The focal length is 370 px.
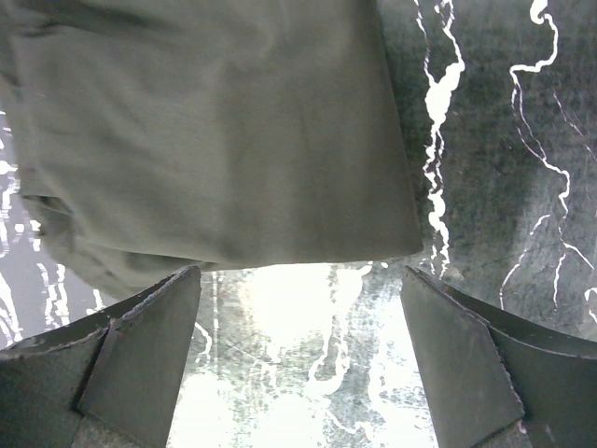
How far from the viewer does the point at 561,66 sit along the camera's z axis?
0.516 feet

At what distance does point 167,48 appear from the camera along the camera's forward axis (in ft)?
0.573

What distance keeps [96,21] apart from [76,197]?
8.9 centimetres

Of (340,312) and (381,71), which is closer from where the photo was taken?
(381,71)

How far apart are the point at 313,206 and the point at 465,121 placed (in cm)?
8.3

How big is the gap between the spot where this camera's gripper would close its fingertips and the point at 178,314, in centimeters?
4.9

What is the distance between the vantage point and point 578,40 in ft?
0.504

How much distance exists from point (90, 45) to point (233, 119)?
0.083 m

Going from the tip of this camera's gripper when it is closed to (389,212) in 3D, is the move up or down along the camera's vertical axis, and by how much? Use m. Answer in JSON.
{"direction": "up", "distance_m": 0.027}

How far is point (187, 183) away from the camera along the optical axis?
0.608 ft

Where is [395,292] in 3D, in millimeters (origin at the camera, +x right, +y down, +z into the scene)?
(52, 36, 203)

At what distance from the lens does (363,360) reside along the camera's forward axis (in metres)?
0.218

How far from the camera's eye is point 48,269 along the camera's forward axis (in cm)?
29.0

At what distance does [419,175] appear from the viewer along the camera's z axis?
0.610ft

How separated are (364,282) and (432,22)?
0.135m

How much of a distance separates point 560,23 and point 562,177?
0.066 m

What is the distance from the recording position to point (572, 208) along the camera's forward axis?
167 millimetres

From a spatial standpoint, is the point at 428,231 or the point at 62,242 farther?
the point at 62,242

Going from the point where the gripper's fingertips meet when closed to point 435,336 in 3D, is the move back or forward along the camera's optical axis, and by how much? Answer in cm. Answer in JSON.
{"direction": "back", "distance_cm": 3.8}

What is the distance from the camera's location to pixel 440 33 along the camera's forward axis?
16.9 cm

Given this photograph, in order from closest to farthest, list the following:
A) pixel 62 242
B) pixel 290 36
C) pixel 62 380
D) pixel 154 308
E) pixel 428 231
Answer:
pixel 62 380 < pixel 154 308 < pixel 290 36 < pixel 428 231 < pixel 62 242

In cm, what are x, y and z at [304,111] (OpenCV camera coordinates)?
(0.1, -5.5, 17.2)

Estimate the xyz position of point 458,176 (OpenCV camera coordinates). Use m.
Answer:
(0.077, -0.025, 0.180)

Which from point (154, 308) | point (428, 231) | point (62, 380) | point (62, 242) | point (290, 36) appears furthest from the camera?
point (62, 242)

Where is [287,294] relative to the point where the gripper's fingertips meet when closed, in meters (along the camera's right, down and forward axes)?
(-0.007, 0.021, 0.075)

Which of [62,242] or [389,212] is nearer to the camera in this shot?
[389,212]
